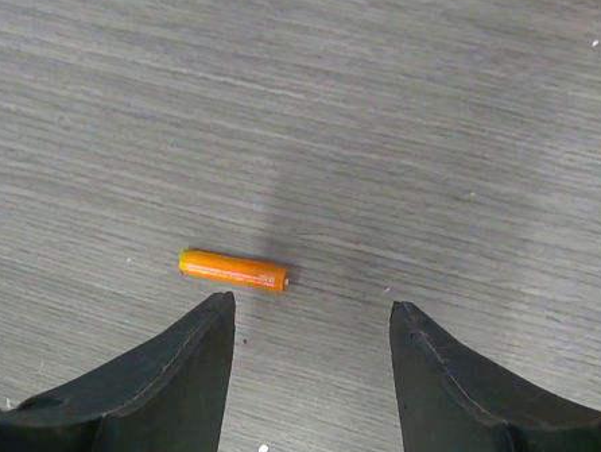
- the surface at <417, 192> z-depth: 0.201 m.
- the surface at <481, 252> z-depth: 0.198 m.
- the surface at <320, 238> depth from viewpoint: 0.207 m.
